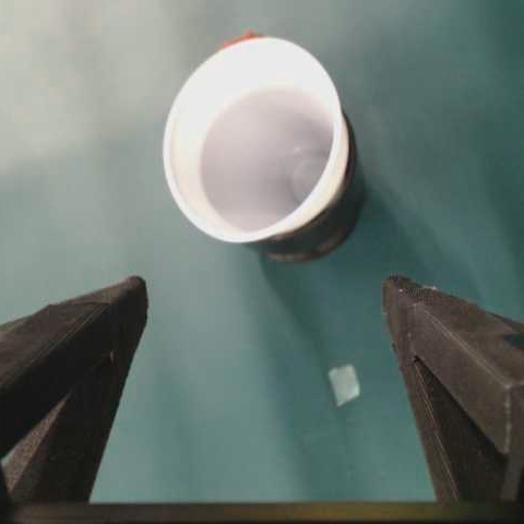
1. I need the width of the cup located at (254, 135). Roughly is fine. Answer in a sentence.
The true width of the cup located at (254, 135) is 76mm.
